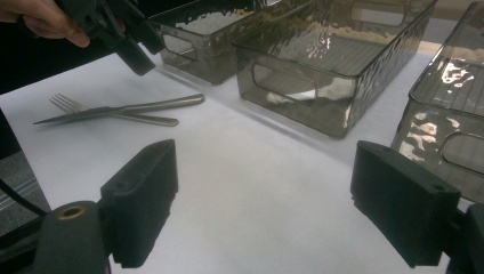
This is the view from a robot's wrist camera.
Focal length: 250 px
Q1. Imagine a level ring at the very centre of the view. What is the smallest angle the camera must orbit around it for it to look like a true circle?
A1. around 47°

